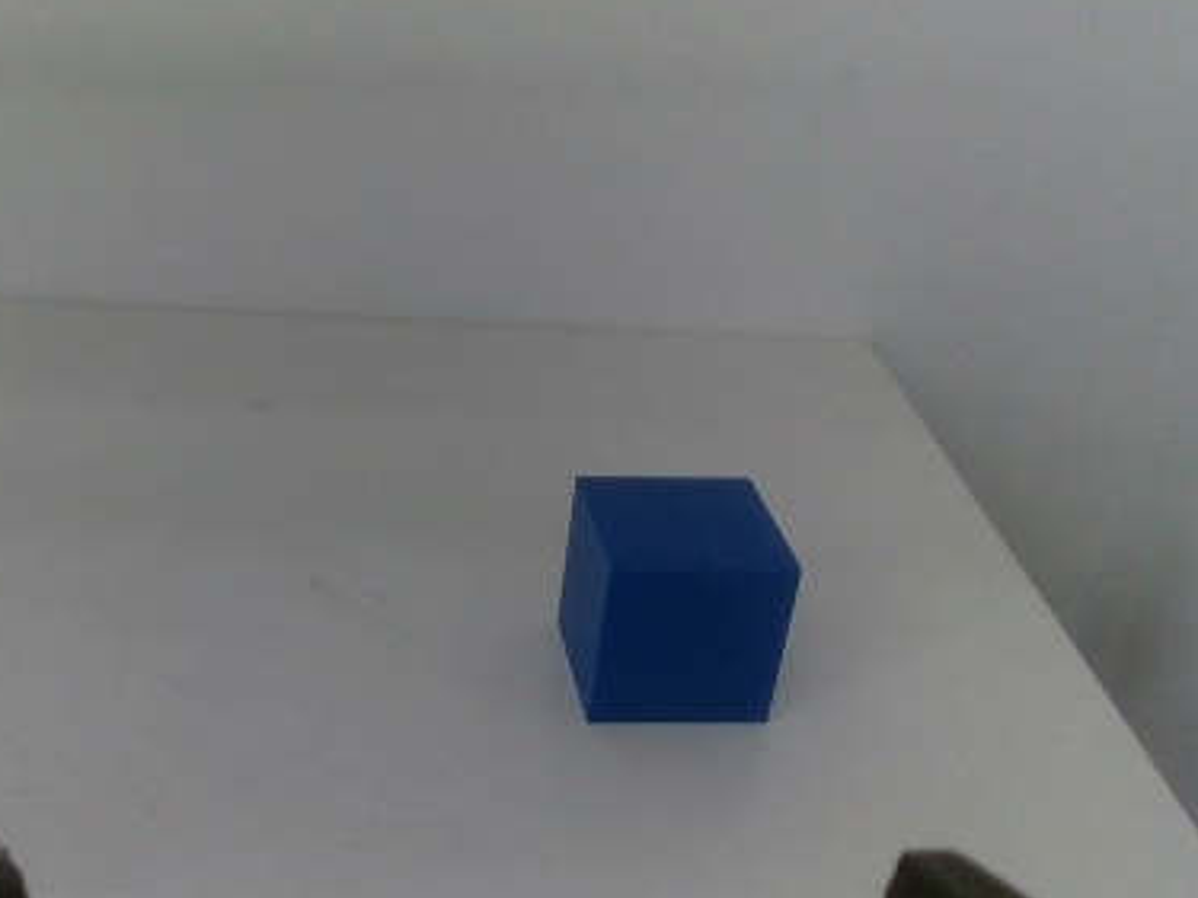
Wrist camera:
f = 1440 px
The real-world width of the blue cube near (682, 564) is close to 6.5 cm.
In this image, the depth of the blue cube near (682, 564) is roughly 37.9 cm.
